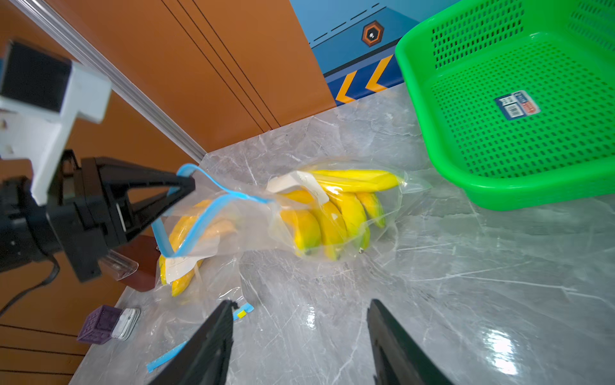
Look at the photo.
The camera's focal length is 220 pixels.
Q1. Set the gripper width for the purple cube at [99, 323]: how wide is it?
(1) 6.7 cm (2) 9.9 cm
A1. 1

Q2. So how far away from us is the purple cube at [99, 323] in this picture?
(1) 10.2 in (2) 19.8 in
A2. 2

